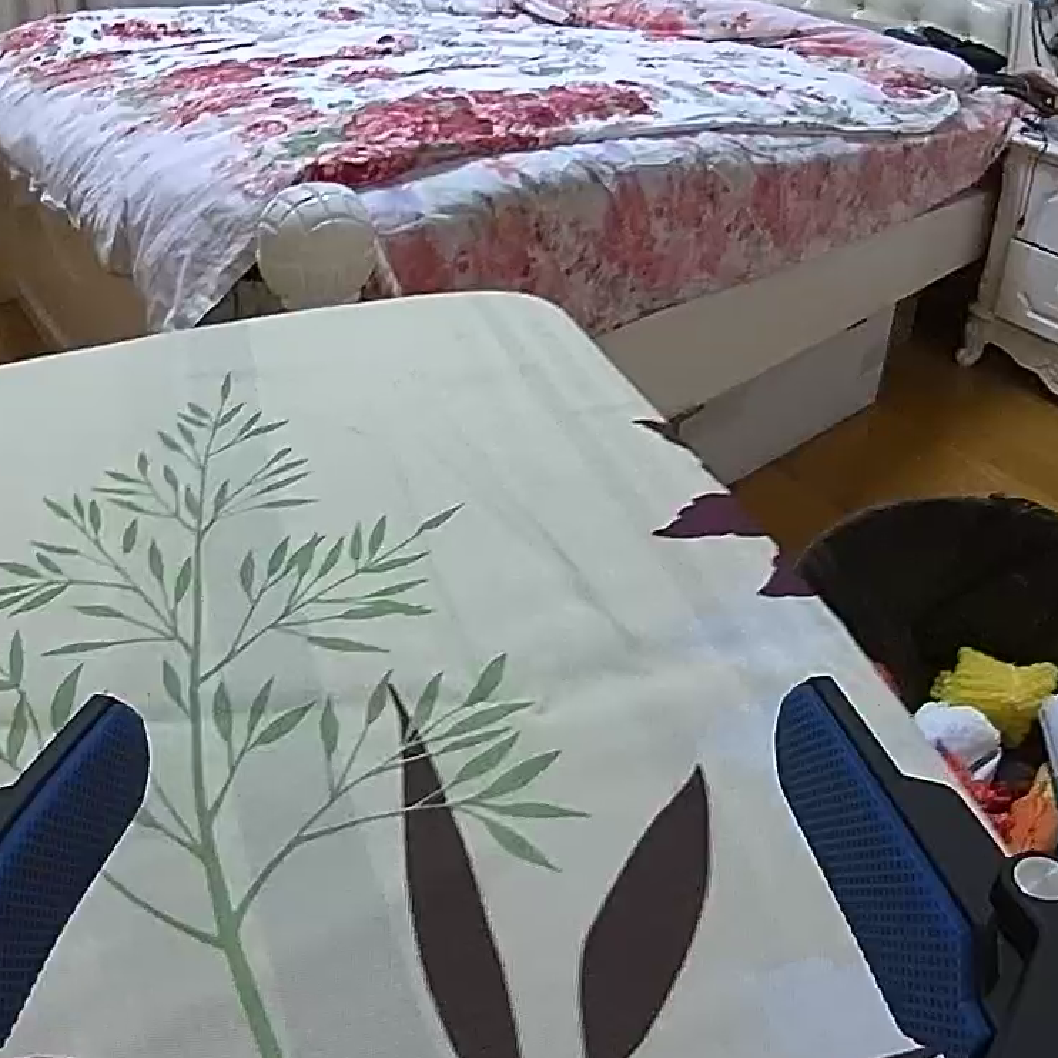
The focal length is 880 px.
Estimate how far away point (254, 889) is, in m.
0.191
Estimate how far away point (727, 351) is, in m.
1.119
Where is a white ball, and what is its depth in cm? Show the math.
Location: (315, 237)
Opposite edges: (259, 254), (376, 234)
Apparent span = sqrt((376 - 259)^2 + (254 - 234)^2) = 119 px
True span: about 8.8 cm
Distance = focal length * true span / apparent span = 880 * 8.8 / 119 = 65.1 cm
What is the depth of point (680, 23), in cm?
167.4
